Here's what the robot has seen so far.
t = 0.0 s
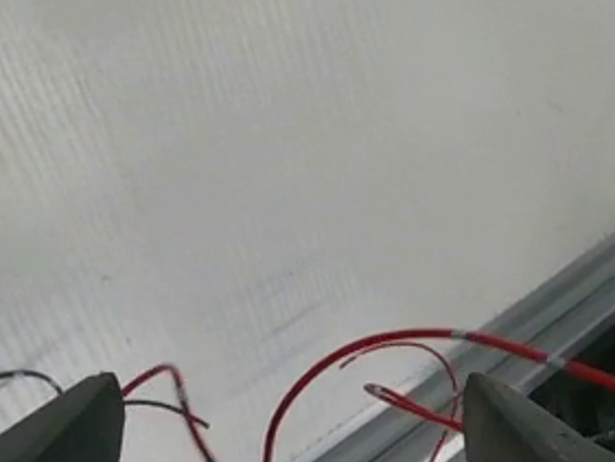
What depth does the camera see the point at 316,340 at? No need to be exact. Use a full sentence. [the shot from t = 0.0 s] In camera coordinates, the point at 316,340 has a depth of 34 centimetres.
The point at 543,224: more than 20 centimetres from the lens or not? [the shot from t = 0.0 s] yes
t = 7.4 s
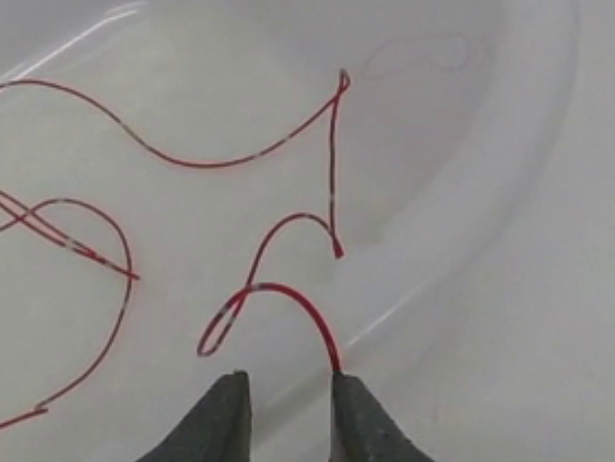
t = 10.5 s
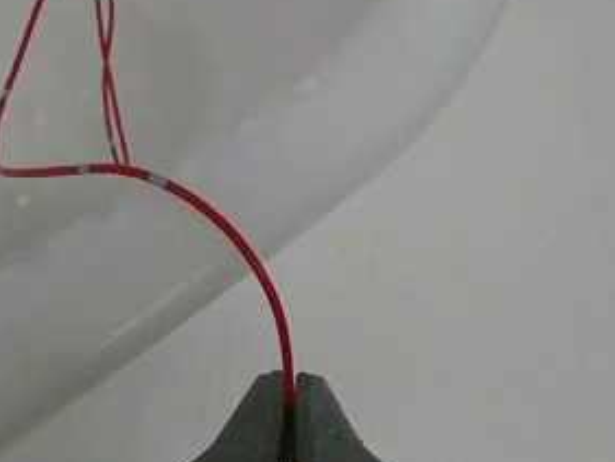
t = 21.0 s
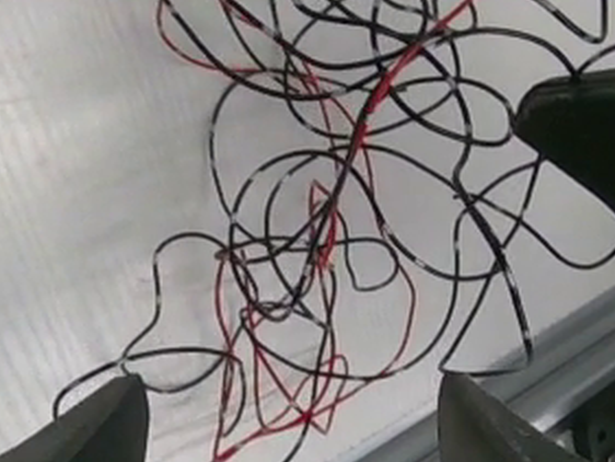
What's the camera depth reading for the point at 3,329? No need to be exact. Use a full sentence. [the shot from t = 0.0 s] The point at 3,329 is at a depth of 27 centimetres.
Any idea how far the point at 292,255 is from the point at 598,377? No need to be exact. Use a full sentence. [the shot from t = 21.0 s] A string stretched from the point at 292,255 to the point at 598,377 would measure 20 centimetres.
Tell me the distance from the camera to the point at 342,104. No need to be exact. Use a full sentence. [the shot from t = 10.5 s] The distance between the lens and the point at 342,104 is 14 centimetres.
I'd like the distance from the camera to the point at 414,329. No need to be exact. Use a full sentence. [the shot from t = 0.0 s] The point at 414,329 has a depth from the camera of 38 centimetres.
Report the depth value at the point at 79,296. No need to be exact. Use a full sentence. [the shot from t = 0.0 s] The distance between the camera and the point at 79,296 comes out to 28 centimetres.
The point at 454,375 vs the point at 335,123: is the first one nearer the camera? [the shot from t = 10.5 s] no
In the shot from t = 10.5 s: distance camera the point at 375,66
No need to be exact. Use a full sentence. From the lens, the point at 375,66 is about 14 centimetres away.
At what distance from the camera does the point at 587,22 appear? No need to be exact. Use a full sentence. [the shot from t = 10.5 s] The point at 587,22 lies at roughly 34 centimetres from the camera.
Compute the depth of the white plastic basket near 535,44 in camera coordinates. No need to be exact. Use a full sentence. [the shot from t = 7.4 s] The white plastic basket near 535,44 has a depth from the camera of 19 centimetres.
